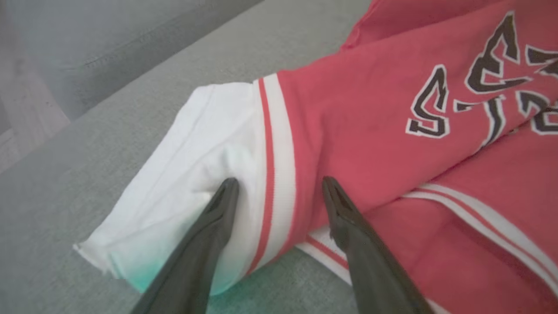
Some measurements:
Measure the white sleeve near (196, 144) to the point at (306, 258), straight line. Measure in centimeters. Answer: 9.4
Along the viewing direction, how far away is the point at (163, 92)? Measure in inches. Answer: 7.2
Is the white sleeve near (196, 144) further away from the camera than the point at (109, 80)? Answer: No
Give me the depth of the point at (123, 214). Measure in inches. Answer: 4.9
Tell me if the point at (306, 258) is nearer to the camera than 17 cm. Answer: Yes
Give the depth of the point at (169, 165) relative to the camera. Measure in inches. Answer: 5.3
